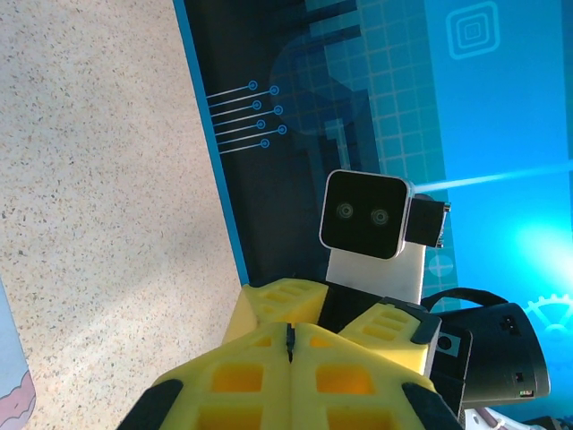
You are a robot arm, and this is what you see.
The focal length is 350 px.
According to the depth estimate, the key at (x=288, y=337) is 8.1cm from the camera.
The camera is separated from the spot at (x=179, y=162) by 53.4cm.
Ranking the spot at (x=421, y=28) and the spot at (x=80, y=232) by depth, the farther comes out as the spot at (x=421, y=28).
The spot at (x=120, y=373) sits 35.4cm from the camera.
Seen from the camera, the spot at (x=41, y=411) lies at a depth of 27.2cm.
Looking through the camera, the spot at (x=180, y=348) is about 46.0cm away.
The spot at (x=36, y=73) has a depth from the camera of 31.5cm.
